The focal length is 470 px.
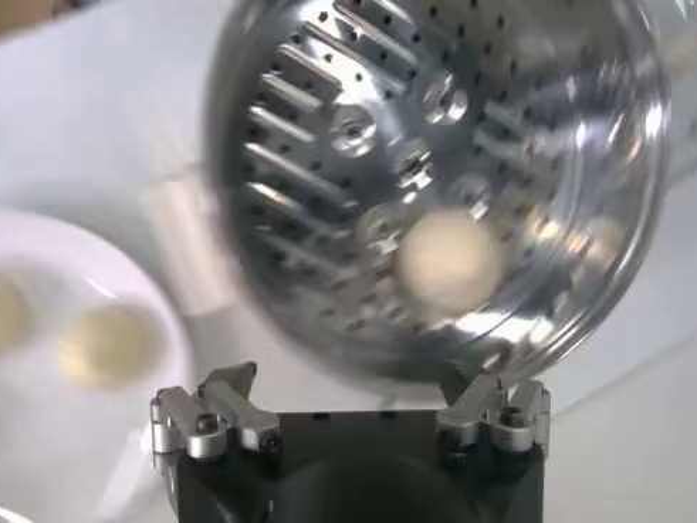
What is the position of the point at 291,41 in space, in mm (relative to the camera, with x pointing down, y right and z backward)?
(-148, -39, -317)

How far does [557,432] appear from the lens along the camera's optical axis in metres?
0.579

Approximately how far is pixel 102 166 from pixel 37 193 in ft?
0.207

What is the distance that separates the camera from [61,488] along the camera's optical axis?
438 mm

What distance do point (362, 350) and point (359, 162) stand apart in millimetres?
134

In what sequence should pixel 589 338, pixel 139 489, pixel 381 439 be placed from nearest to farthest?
pixel 381 439
pixel 139 489
pixel 589 338

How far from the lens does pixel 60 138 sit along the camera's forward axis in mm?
422

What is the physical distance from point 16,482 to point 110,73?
15.71 inches

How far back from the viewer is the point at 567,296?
13.08 inches

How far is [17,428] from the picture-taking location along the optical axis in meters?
0.432

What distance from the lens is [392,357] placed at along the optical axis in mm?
325

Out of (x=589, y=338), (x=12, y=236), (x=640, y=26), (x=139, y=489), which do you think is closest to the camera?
(x=640, y=26)

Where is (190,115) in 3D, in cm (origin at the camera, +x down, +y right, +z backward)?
(-14.0, -15.2, -44.9)

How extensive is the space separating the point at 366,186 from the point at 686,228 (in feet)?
1.607

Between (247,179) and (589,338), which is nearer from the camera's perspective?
(247,179)

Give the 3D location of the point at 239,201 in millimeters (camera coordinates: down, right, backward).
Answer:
(-42, -76, -322)

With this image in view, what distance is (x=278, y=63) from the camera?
0.317m

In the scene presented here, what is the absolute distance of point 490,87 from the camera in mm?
357

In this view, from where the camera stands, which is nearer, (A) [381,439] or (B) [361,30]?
(A) [381,439]

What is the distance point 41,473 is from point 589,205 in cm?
54.9

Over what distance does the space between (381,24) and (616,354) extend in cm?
50.1

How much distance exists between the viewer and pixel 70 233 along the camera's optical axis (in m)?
0.411

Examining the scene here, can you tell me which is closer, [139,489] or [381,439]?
[381,439]
